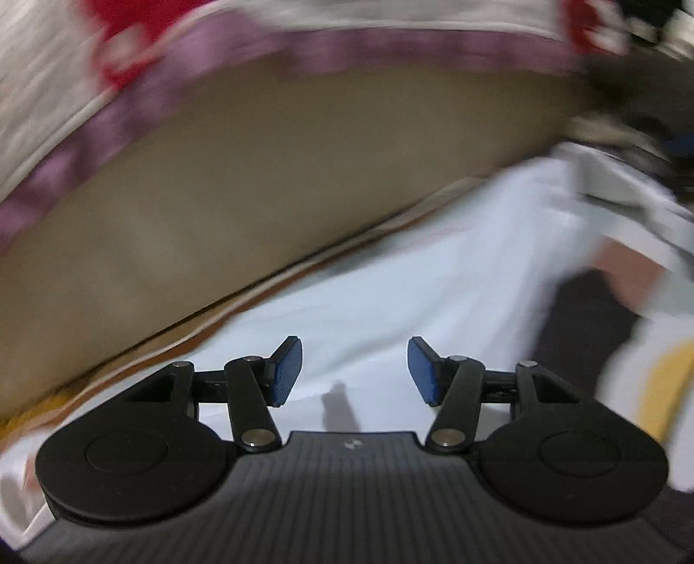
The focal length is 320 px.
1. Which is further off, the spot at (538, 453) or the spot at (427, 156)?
Probably the spot at (427, 156).
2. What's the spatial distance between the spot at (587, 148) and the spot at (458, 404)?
Around 48.0 cm, point to point.
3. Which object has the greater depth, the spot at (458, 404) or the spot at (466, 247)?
the spot at (466, 247)
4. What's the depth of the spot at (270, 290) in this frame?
30.7 cm.
